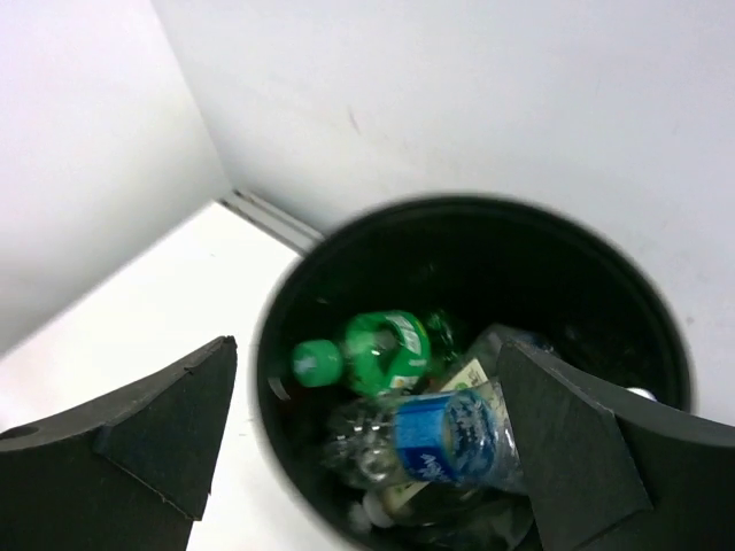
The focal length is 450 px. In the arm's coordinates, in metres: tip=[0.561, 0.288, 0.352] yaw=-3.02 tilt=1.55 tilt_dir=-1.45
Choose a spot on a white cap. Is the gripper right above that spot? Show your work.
White cap: pixel (376, 513)
Spot straight below the gripper: (401, 505)
Gap right in the picture: about -0.018 m
Gap up in the picture: about -0.004 m
Picture right, in the arm's axes = (cos(yaw), sin(yaw)) = (cos(-3.02), sin(-3.02)) = (-0.993, -0.121)
Picture up, in the arm's axes = (-sin(yaw), cos(yaw)) = (0.121, -0.993)
Move = gap right * picture right + gap up * picture up = -0.018 * (-0.993, -0.121) + (-0.004) * (0.121, -0.993) = (0.017, 0.006) m
Target = tip + move = (0.561, 0.288) + (0.017, 0.006) = (0.578, 0.294) m
Distance to move = sqrt(0.017^2 + 0.006^2) = 0.018 m
Lined up (within 0.02 m)? 0.018 < 0.02, so yes
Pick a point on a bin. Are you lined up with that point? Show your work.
Bin: pixel (509, 263)
Spot straight below the gripper: (401, 505)
Gap right in the picture: about 0.092 m
Gap up in the picture: about 0.148 m
Picture right, in the arm's axes = (cos(yaw), sin(yaw)) = (cos(-3.02), sin(-3.02)) = (-0.993, -0.121)
Picture up, in the arm's axes = (-sin(yaw), cos(yaw)) = (0.121, -0.993)
Move = gap right * picture right + gap up * picture up = 0.092 * (-0.993, -0.121) + 0.148 * (0.121, -0.993) = (-0.073, -0.158) m
Target = tip + move = (0.561, 0.288) + (-0.073, -0.158) = (0.488, 0.130) m
Distance to move = sqrt((-0.073)^2 + (-0.158)^2) = 0.174 m
Lined up (within 0.02 m)? 0.174 >= 0.02, so no
